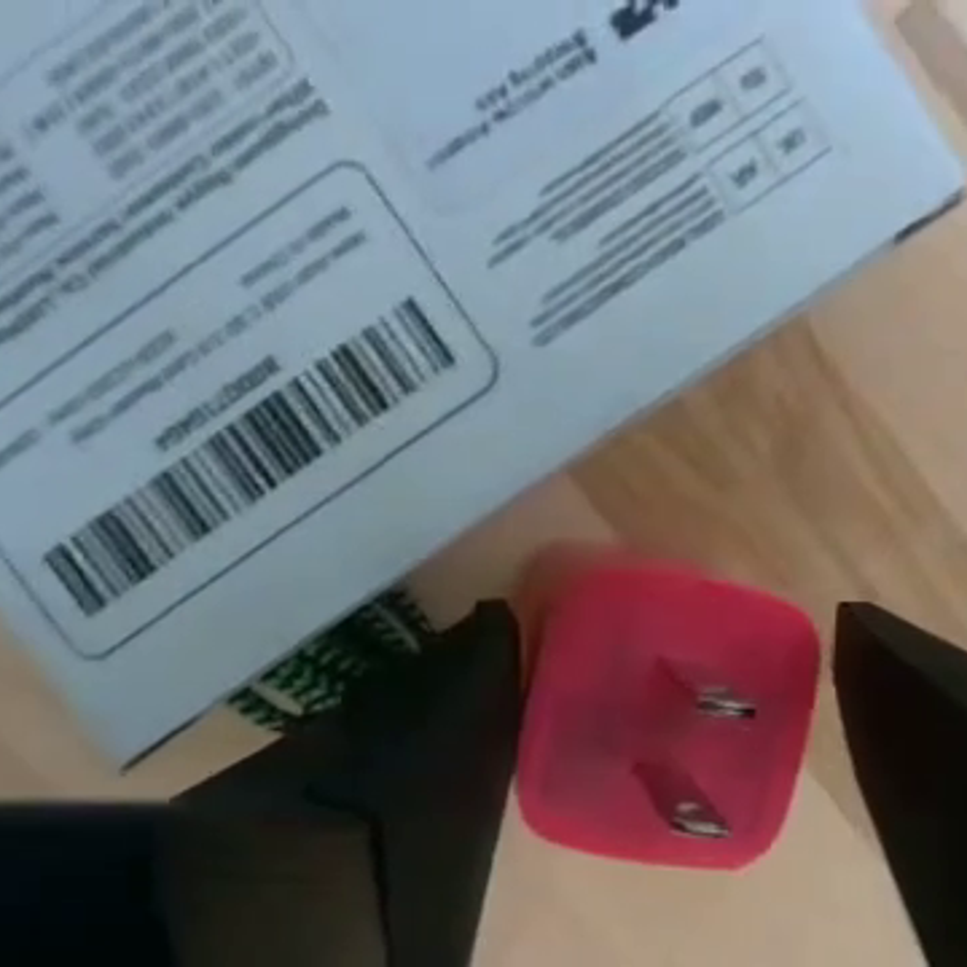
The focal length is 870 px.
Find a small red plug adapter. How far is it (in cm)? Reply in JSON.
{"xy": [672, 656], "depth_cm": 10.0}
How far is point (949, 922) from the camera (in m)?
0.08
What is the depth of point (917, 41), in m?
0.14
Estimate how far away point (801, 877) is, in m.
0.14
